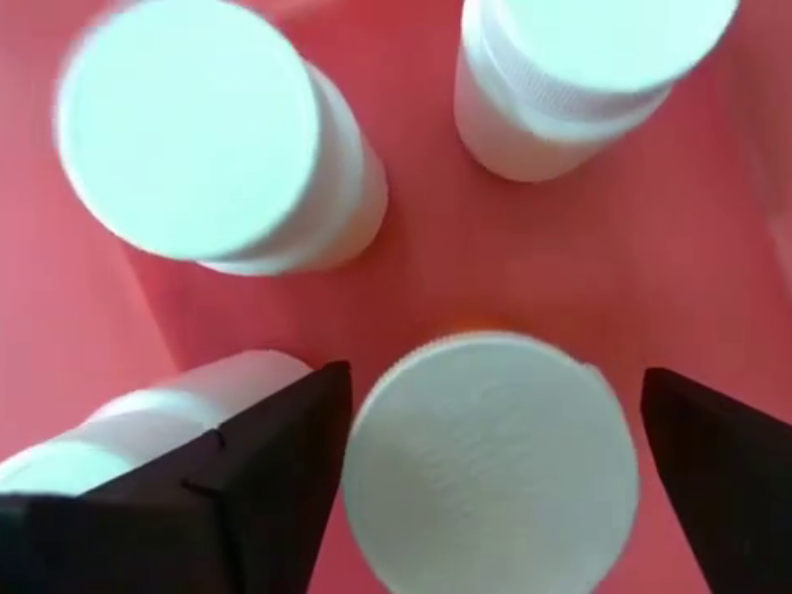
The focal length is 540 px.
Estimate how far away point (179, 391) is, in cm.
9.5
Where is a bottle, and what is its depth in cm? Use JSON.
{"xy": [573, 65], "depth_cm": 7.2}
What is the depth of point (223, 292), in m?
0.145
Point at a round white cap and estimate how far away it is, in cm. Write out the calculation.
Position in the image: (492, 479)
Opposite edges: (345, 462), (636, 462)
Apparent size = 636 - 345 = 291 px
Real size ≈ 4.3 cm
Depth = focal length · real size / apparent size = 540 · 4.3 / 291 = 8.0 cm
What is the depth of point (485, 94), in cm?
9.4
